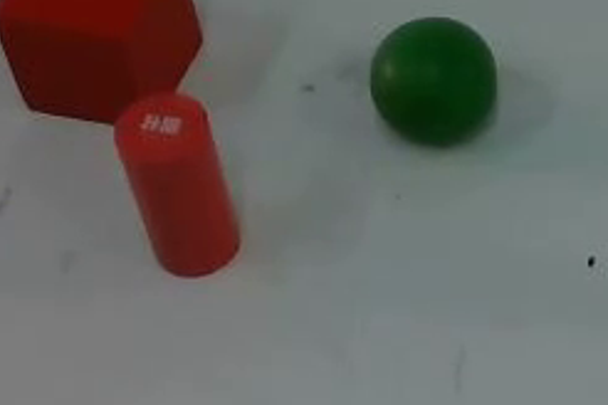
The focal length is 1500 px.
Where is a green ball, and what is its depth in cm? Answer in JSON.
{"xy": [431, 77], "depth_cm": 50.7}
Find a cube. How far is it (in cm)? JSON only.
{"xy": [97, 20], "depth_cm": 50.6}
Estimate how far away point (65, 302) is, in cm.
48.7
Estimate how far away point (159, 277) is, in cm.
49.3
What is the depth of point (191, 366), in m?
0.469
